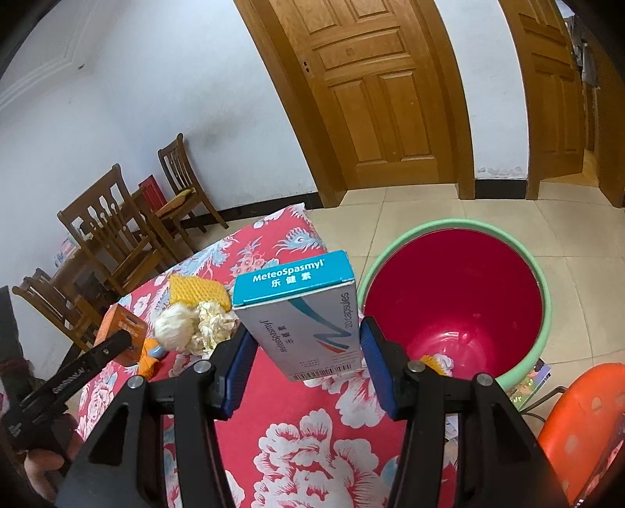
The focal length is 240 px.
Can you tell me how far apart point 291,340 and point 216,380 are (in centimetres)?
4.3

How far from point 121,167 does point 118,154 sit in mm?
176

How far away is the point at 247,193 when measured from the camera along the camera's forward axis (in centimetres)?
178.9

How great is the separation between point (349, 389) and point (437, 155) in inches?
58.88

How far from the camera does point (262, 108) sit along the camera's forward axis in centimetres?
124.3

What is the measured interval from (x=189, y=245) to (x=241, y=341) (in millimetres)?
1821

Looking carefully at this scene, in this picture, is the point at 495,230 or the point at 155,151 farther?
the point at 155,151

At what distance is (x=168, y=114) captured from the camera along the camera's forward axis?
1.445 metres

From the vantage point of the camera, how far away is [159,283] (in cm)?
45.9

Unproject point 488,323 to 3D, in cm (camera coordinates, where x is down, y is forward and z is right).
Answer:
(11.6, 33.4, 32.0)

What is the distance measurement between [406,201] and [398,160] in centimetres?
28.6

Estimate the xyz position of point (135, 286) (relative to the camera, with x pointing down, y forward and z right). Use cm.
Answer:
(14.7, 102.4, -93.0)

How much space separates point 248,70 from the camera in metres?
1.076

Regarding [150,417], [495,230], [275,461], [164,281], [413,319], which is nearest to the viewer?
[150,417]

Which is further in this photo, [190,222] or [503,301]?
[190,222]

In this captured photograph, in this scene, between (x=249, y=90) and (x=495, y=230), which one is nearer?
(x=495, y=230)

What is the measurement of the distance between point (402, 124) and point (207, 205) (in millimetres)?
1571

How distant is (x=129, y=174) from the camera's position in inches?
84.69

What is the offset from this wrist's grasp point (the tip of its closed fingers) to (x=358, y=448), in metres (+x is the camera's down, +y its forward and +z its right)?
(0.105, 0.006, 0.034)

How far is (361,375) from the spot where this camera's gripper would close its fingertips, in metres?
0.092

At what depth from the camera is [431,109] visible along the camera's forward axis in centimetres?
105.0

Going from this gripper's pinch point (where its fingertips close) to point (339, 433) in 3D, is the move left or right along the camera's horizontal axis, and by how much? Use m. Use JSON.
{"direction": "right", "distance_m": 0.021}

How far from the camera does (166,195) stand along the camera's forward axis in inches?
82.48

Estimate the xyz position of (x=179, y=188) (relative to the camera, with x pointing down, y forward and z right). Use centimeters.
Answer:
(-62.7, 186.1, -116.9)

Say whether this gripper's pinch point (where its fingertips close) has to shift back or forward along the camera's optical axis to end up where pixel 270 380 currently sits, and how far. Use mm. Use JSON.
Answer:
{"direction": "forward", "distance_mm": 79}

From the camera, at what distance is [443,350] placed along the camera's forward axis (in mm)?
387

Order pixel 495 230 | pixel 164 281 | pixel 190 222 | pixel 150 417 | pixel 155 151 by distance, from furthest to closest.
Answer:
pixel 190 222, pixel 155 151, pixel 164 281, pixel 495 230, pixel 150 417
